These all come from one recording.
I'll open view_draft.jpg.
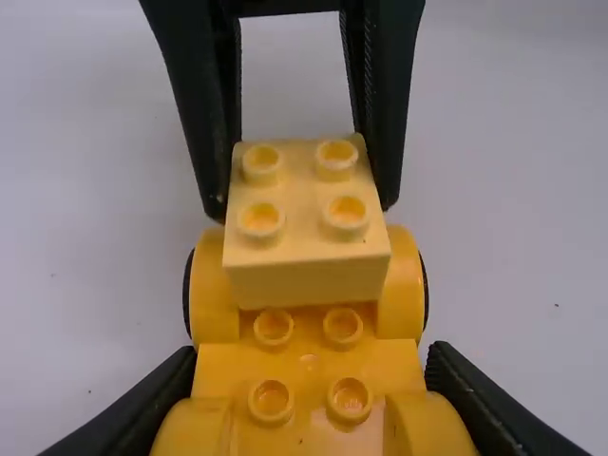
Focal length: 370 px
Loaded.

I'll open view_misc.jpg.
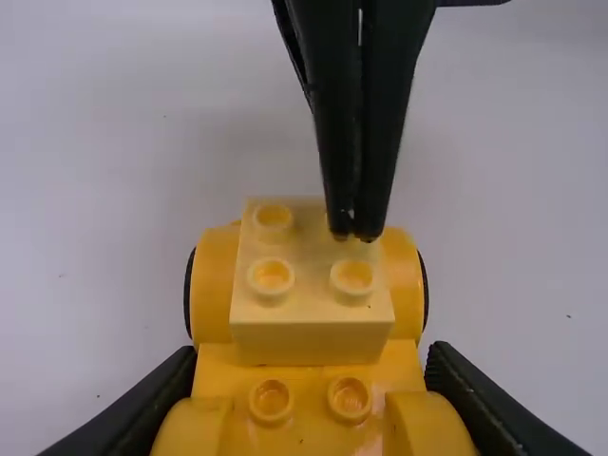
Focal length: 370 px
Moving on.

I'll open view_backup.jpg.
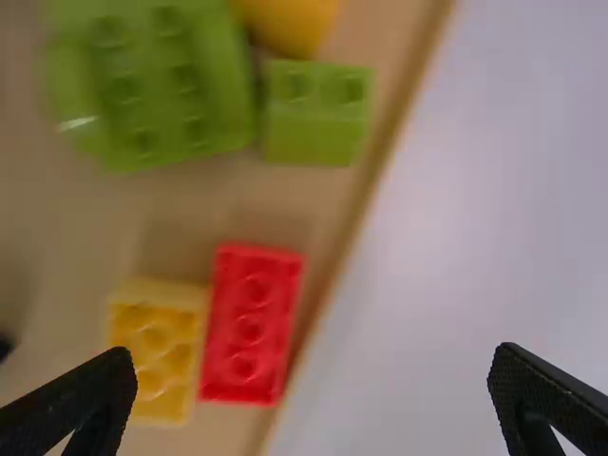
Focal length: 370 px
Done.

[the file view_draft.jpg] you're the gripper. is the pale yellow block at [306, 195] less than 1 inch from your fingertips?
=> No
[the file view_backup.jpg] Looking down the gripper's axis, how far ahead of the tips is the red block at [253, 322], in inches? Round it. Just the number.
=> 2
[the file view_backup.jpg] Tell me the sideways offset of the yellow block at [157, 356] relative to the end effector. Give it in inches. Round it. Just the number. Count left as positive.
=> 2
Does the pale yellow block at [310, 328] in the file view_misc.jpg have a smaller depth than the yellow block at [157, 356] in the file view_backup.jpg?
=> Yes
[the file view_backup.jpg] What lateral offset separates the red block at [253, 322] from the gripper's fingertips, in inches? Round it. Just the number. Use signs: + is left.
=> 1
